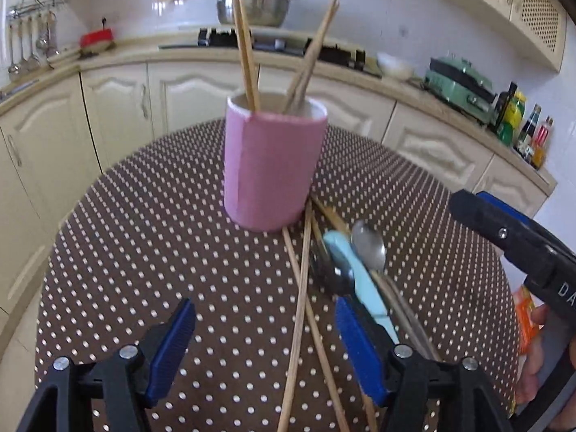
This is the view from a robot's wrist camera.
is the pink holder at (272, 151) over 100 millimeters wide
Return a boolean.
False
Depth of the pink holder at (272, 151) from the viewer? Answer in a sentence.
The depth is 171 millimeters.
